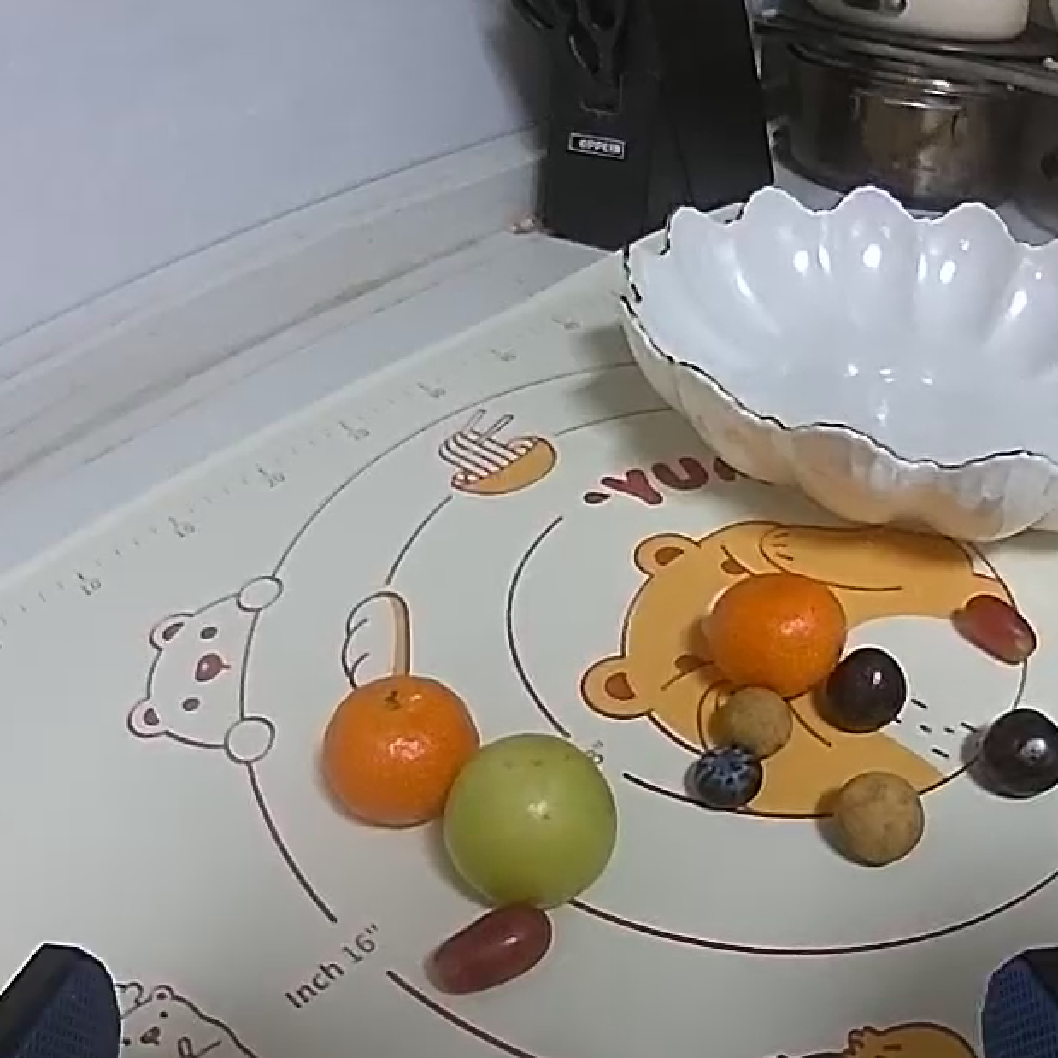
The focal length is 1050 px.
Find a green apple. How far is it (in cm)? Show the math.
Pixel: (529, 817)
Edge pixels: (443, 820), (616, 820)
Span in the image = 616 - 443 = 173 px
Actual span: about 4.7 cm
Depth = focal length * actual span / span in the image = 1050 * 4.7 / 173 = 28.5 cm
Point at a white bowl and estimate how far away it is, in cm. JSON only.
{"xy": [956, 376], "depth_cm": 50.6}
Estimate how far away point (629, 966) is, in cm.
28.6
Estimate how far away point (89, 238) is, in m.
0.48
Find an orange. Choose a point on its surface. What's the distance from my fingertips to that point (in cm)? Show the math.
Where the fingertips would meet: at (549, 929), depth: about 13.1 cm
Orange: at (395, 739), depth: about 30.5 cm
Forward = object depth - fingertip depth = 30.5 - 13.1 = 17.4 cm
Right of the fingertips: about -4.5 cm
Down from the fingertips: about -1.0 cm
Straight-line distance = sqrt(forward^2 + right^2 + down^2) = sqrt(17.4^2 + (-4.5)^2 + (-1.0)^2) = 18.0 cm
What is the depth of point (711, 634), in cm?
34.7
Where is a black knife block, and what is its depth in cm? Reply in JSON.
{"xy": [681, 130], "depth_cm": 59.9}
